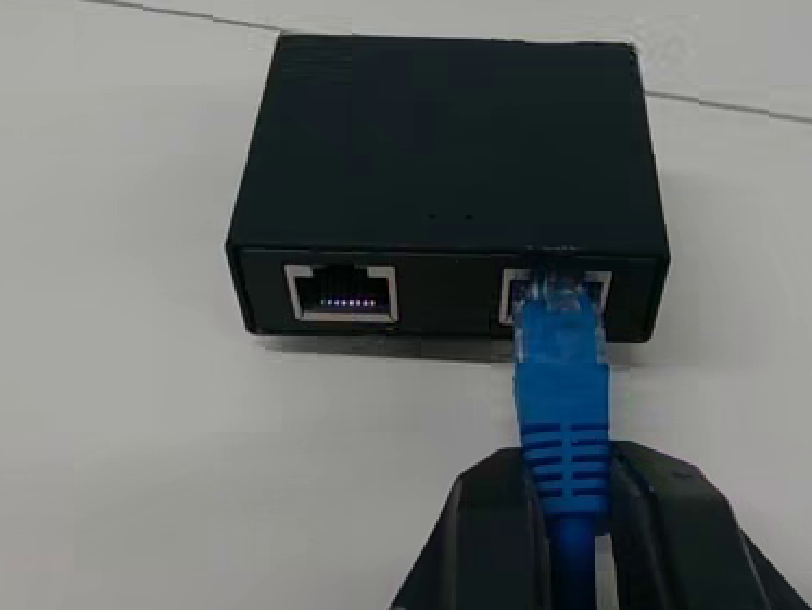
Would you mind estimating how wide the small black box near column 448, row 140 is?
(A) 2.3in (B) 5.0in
(A)
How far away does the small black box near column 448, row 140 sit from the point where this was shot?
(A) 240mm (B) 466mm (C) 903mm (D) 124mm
(D)
